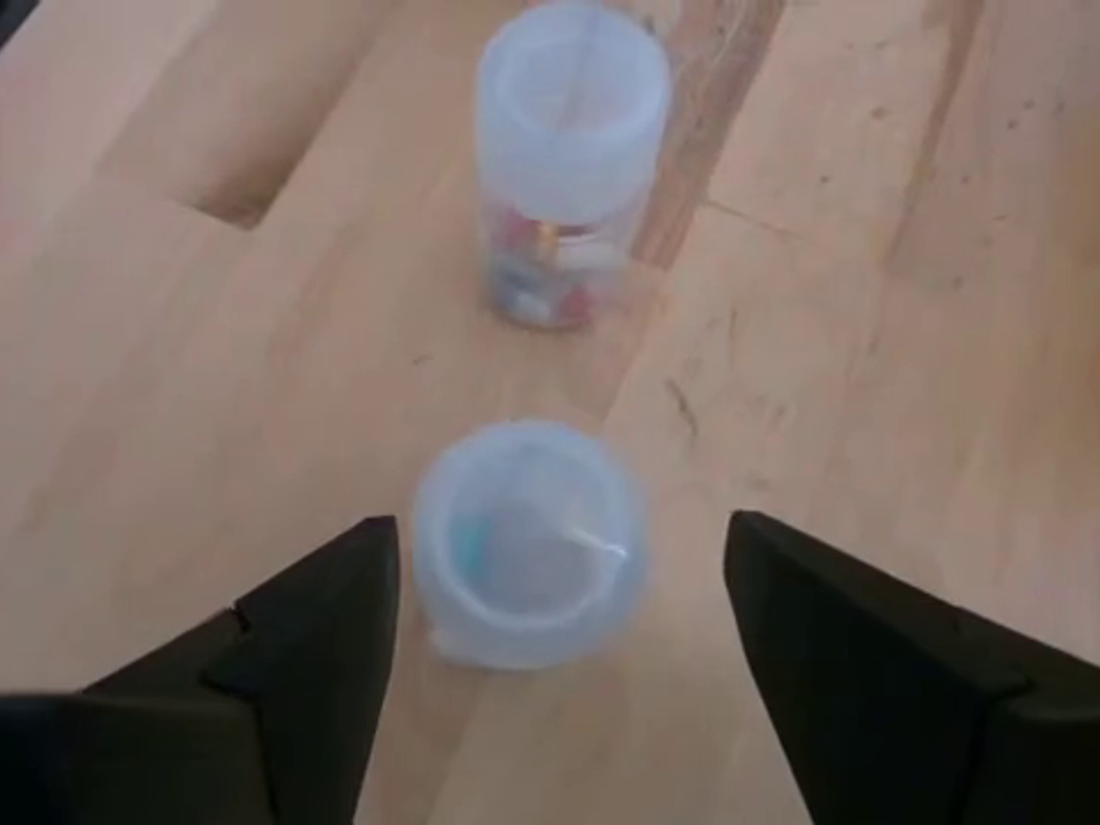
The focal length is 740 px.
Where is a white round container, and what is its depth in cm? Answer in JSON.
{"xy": [574, 81], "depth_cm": 11.9}
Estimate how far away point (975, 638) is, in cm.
6.7
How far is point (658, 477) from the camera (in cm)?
15.5
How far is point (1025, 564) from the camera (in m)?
0.147
